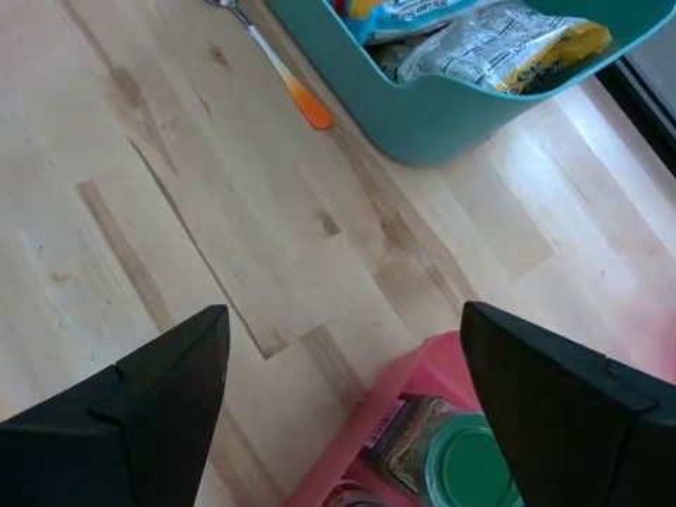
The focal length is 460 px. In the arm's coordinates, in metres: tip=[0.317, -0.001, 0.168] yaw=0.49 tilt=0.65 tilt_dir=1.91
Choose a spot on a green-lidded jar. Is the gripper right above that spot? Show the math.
Green-lidded jar: at (433, 451)
Going straight down, the gripper lands at: (295, 363)
Error right in the picture: about 0.045 m
Error up in the picture: about -0.037 m
Picture right, in the arm's axes = (cos(yaw), sin(yaw)) = (cos(0.49), sin(0.49)) = (0.882, 0.471)
Picture up, in the arm's axes = (-sin(yaw), cos(yaw)) = (-0.471, 0.882)
Move = error right * picture right + error up * picture up = 0.045 * (0.882, 0.471) + (-0.037) * (-0.471, 0.882) = (0.057, -0.011) m
Goal = tip + move = (0.317, -0.001) + (0.057, -0.011) = (0.374, -0.012) m
Length of the move = sqrt(0.057^2 + (-0.011)^2) = 0.058 m
Lined up (within 0.02 m)? 0.058 >= 0.02, so no
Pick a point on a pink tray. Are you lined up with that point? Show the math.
Pink tray: at (430, 372)
Going straight down, the gripper lands at: (295, 363)
Error right in the picture: about 0.072 m
Error up in the picture: about -0.005 m
Picture right, in the arm's axes = (cos(yaw), sin(yaw)) = (cos(0.49), sin(0.49)) = (0.882, 0.471)
Picture up, in the arm's axes = (-sin(yaw), cos(yaw)) = (-0.471, 0.882)
Move = error right * picture right + error up * picture up = 0.072 * (0.882, 0.471) + (-0.005) * (-0.471, 0.882) = (0.066, 0.030) m
Goal = tip + move = (0.317, -0.001) + (0.066, 0.030) = (0.383, 0.029) m
Length of the move = sqrt(0.066^2 + 0.030^2) = 0.072 m
Lined up (within 0.02 m)? 0.072 >= 0.02, so no
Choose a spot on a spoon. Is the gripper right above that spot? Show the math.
Spoon: at (313, 110)
Going straight down, the gripper lands at: (295, 363)
Error right in the picture: about 0.010 m
Error up in the picture: about 0.175 m
Picture right, in the arm's axes = (cos(yaw), sin(yaw)) = (cos(0.49), sin(0.49)) = (0.882, 0.471)
Picture up, in the arm's axes = (-sin(yaw), cos(yaw)) = (-0.471, 0.882)
Move = error right * picture right + error up * picture up = 0.010 * (0.882, 0.471) + 0.175 * (-0.471, 0.882) = (-0.074, 0.159) m
Goal = tip + move = (0.317, -0.001) + (-0.074, 0.159) = (0.243, 0.158) m
Length of the move = sqrt((-0.074)^2 + 0.159^2) = 0.175 m
Lined up (within 0.02 m)? 0.175 >= 0.02, so no
